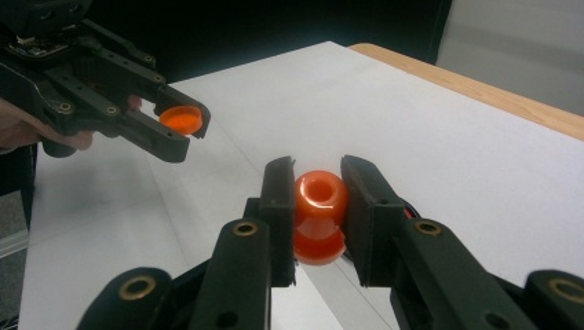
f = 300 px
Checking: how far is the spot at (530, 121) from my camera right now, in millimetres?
342 mm

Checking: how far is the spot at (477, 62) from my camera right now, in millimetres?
1502 mm

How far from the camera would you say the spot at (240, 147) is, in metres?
0.333 m

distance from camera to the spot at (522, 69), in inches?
53.4 in

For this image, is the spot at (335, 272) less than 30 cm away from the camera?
yes

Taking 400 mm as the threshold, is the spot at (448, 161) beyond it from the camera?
no

